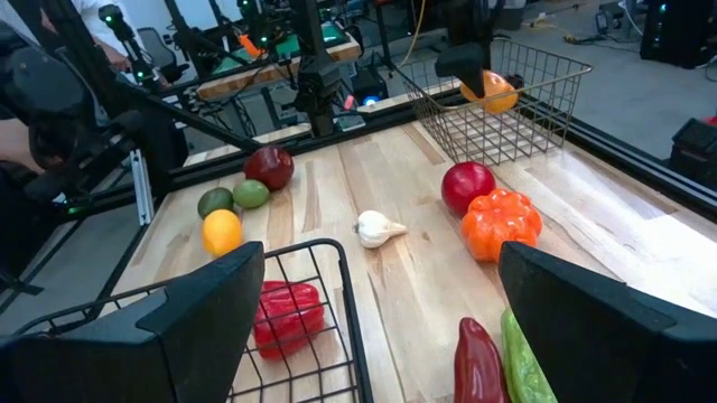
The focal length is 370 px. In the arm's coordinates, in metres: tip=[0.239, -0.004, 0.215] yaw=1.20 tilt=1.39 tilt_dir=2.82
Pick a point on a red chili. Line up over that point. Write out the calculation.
Red chili: pixel (484, 376)
Spot straight below the gripper: below the image
Offset right in the image: about 0.038 m
Offset up in the image: about 0.075 m
Image right, in the arm's axes = (cos(yaw), sin(yaw)) = (cos(1.20), sin(1.20)) = (0.362, 0.932)
Image up, in the arm's axes = (-sin(yaw), cos(yaw)) = (-0.932, 0.362)
Move = offset right * image right + offset up * image up = 0.038 * (0.362, 0.932) + 0.075 * (-0.932, 0.362) = (-0.056, 0.063) m
New position = tip + move = (0.239, -0.004) + (-0.056, 0.063) = (0.183, 0.059) m
Distance to move = sqrt((-0.056)^2 + 0.063^2) = 0.084 m
Lined up before moving (within 0.02 m)? 0.084 >= 0.02, so no
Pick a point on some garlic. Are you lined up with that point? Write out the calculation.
Garlic: pixel (374, 228)
Spot straight below the gripper: below the image
Offset right in the image: about -0.035 m
Offset up in the image: about 0.277 m
Image right, in the arm's axes = (cos(yaw), sin(yaw)) = (cos(1.20), sin(1.20)) = (0.362, 0.932)
Image up, in the arm's axes = (-sin(yaw), cos(yaw)) = (-0.932, 0.362)
Move = offset right * image right + offset up * image up = -0.035 * (0.362, 0.932) + 0.277 * (-0.932, 0.362) = (-0.271, 0.068) m
New position = tip + move = (0.239, -0.004) + (-0.271, 0.068) = (-0.032, 0.064) m
Distance to move = sqrt((-0.271)^2 + 0.068^2) = 0.279 m
Lined up (within 0.02 m)? 0.279 >= 0.02, so no
